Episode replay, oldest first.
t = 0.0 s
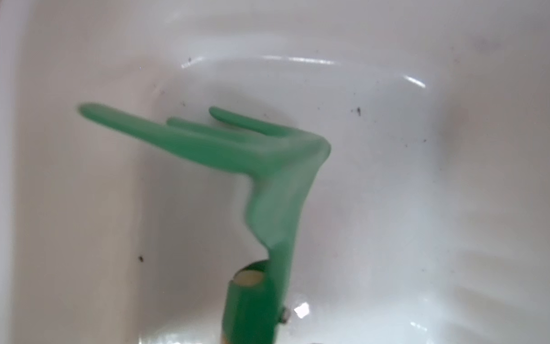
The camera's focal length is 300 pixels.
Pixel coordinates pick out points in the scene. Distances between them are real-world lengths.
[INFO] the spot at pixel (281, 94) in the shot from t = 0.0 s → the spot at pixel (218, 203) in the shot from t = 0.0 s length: 46 mm.
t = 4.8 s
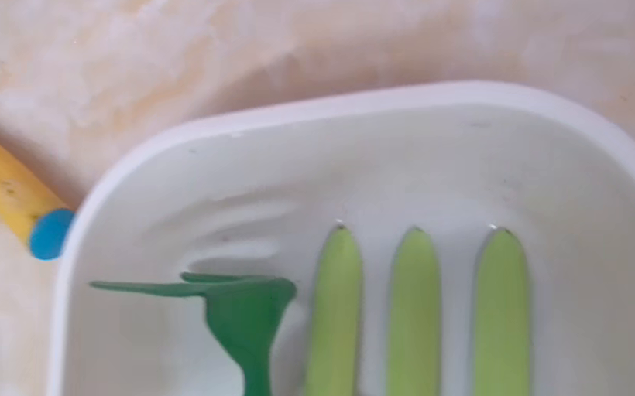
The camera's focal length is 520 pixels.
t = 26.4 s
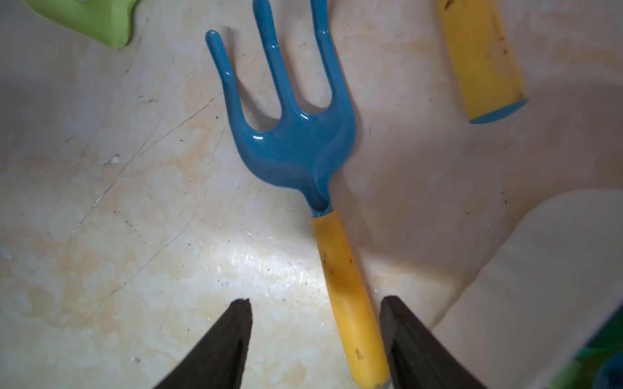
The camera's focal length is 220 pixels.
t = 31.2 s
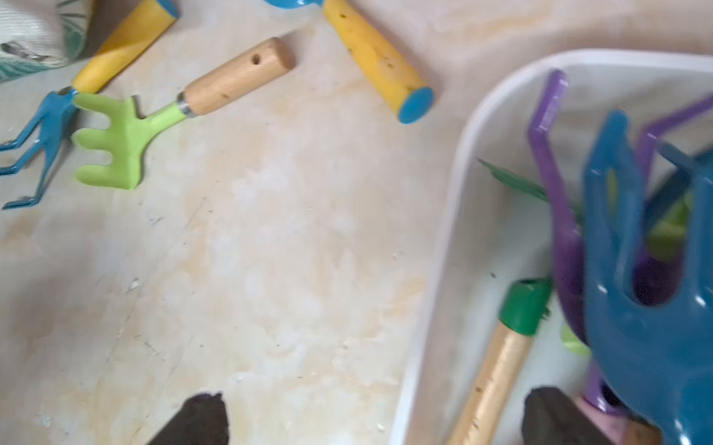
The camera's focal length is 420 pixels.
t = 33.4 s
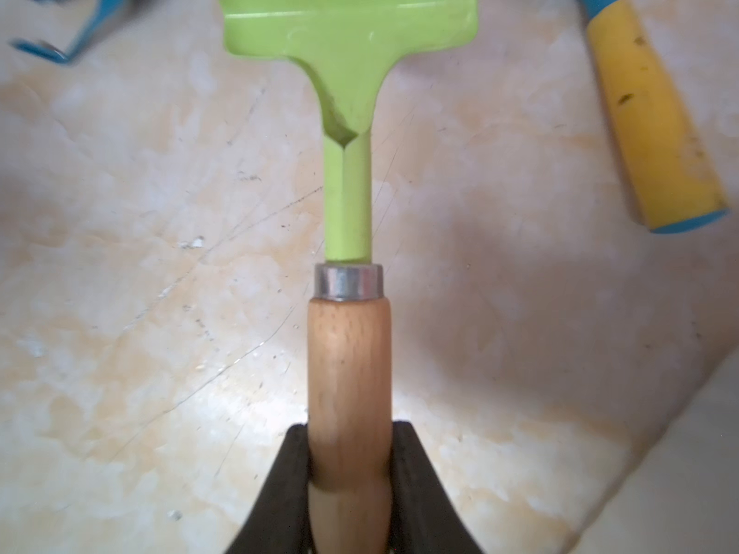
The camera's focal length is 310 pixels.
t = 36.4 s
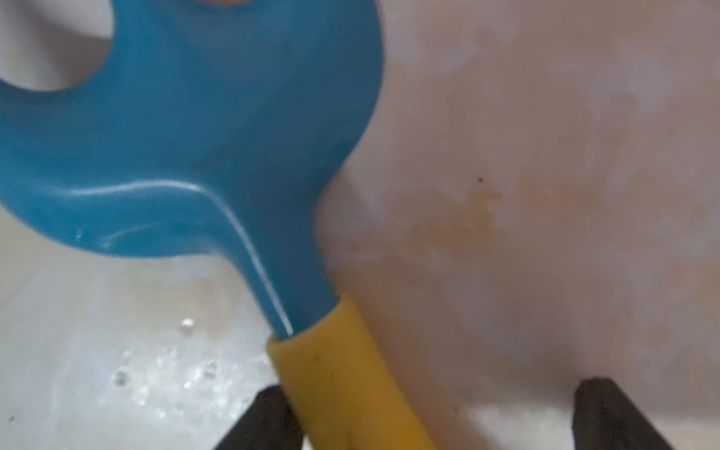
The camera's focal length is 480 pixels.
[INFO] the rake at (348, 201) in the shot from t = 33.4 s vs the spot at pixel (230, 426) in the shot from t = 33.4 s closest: The rake at (348, 201) in the shot from t = 33.4 s.
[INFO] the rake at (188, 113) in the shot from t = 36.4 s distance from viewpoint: 85 mm.
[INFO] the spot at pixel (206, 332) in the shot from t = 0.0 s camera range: 118 mm.
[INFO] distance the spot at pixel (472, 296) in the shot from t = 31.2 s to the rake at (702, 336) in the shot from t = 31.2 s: 101 mm.
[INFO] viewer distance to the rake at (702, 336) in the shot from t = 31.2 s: 137 mm.
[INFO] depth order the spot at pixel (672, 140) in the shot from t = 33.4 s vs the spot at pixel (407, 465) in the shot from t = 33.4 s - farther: The spot at pixel (672, 140) in the shot from t = 33.4 s.
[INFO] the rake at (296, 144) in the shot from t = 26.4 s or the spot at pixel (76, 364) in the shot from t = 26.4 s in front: The rake at (296, 144) in the shot from t = 26.4 s.
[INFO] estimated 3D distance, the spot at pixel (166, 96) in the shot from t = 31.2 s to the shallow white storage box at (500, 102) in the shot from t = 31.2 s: 278 mm.
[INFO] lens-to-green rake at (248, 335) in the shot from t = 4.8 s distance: 168 mm.
